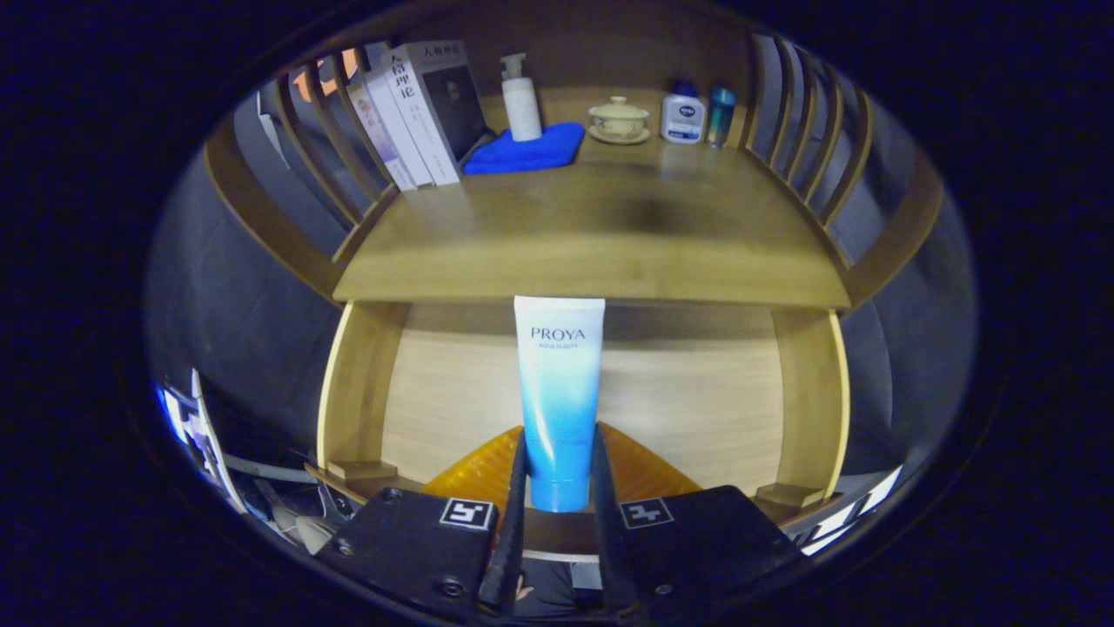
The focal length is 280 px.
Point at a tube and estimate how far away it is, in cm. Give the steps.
Location: (559, 323)
Opposite edges: (522, 403), (596, 406)
Apparent span = √((596 − 522)² + (406 − 403)²) = 74 px
Real span ≈ 3.3 cm
Distance from the camera = focal length × real span ÷ apparent span = 280 × 3.3 ÷ 74 = 12.5 cm
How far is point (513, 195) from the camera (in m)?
0.274
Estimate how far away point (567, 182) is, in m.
0.274
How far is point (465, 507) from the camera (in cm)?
6.0
